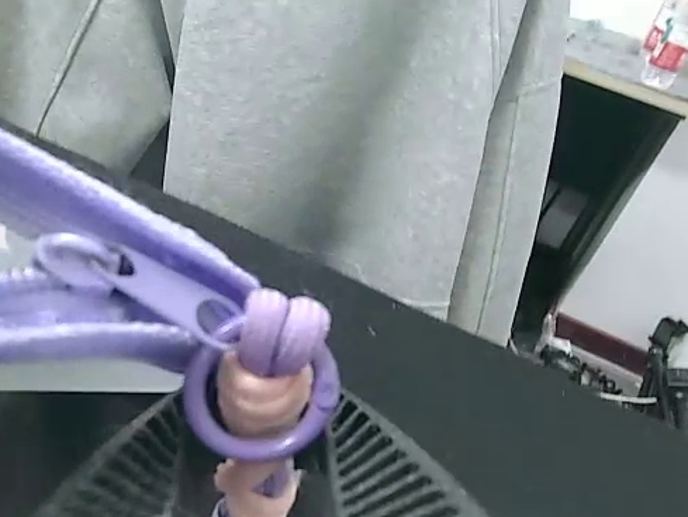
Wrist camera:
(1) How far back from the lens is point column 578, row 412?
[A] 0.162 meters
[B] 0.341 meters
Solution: B
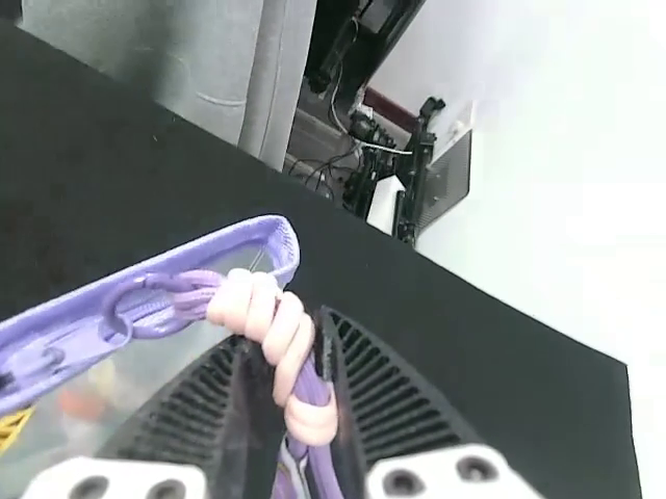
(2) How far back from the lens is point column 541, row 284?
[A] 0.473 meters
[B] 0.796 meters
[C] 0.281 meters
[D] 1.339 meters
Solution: B
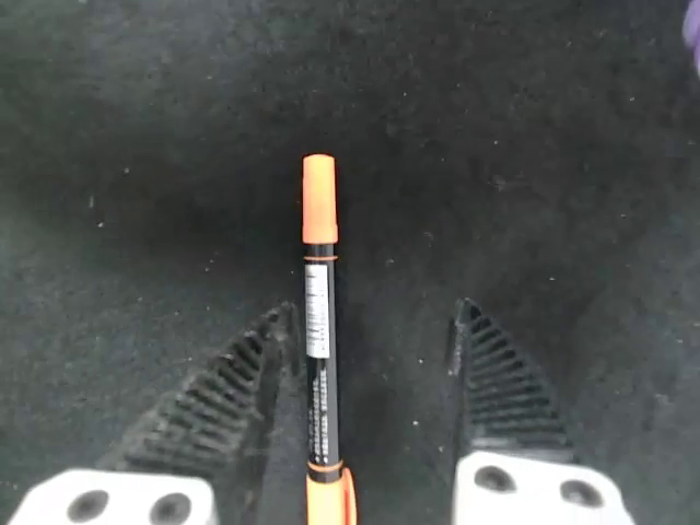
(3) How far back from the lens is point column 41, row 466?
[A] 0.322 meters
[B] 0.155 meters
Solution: B
